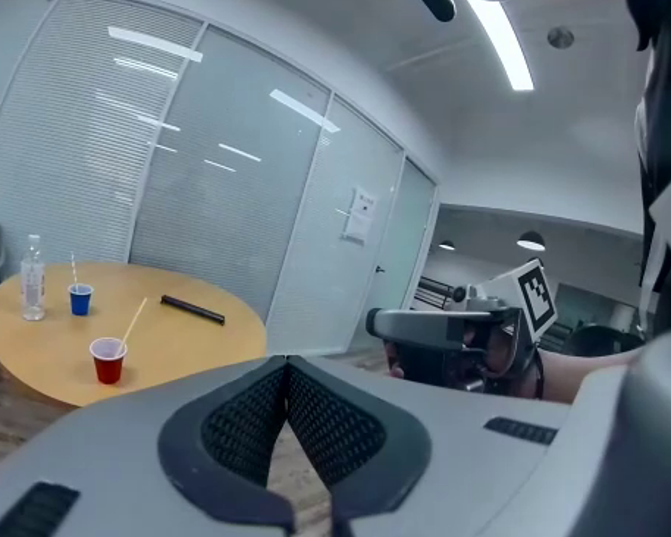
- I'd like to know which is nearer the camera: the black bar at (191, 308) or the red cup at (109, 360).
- It looks like the red cup is nearer.
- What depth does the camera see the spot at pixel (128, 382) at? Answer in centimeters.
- The depth is 31.6 cm.
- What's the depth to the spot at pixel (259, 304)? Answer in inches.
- 64.9 in.
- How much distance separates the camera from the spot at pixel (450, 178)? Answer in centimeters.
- The spot at pixel (450, 178) sits about 297.5 cm away.
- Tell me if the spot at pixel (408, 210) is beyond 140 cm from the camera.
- yes
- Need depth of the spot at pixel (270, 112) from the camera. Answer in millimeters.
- Roughly 1272 mm from the viewpoint.
